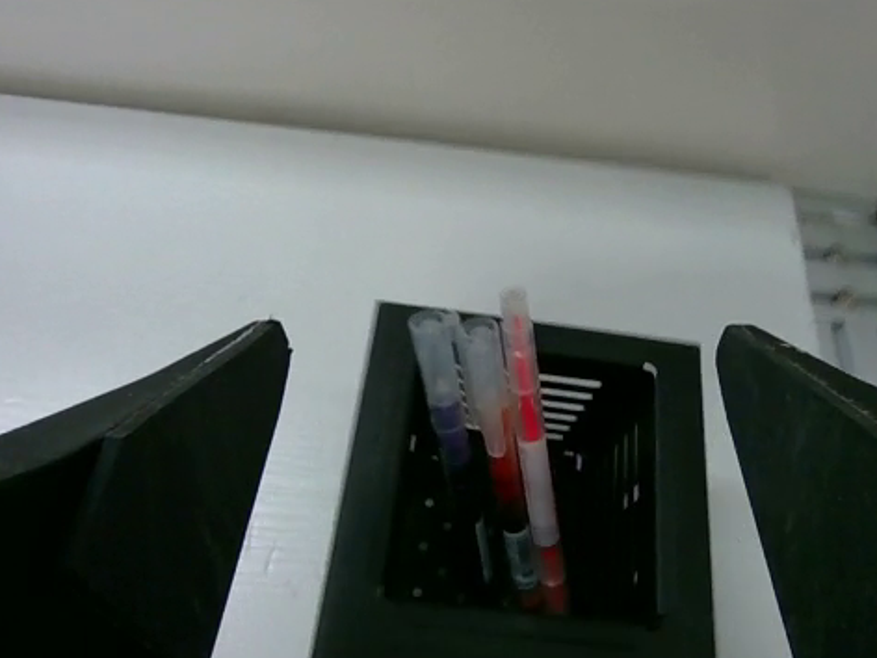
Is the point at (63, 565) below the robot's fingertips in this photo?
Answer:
yes
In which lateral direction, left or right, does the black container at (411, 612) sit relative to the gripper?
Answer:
left
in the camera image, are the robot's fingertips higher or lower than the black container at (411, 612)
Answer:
higher
